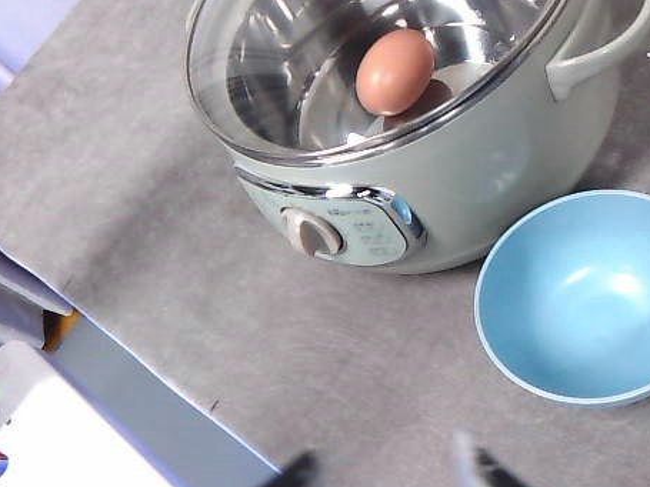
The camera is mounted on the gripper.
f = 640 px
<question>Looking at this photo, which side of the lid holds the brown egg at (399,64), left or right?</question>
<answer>right</answer>
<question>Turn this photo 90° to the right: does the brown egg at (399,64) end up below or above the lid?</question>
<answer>below</answer>
